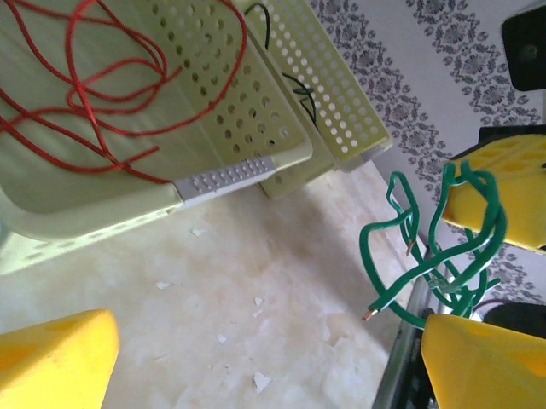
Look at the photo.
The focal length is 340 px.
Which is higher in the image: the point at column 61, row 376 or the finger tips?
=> In the image, the finger tips appear higher than the point at column 61, row 376.
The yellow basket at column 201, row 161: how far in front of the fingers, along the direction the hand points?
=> Around 203 millimeters to go.
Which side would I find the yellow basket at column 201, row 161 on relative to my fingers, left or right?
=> Left, judging by the image.
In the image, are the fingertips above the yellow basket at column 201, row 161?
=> No.
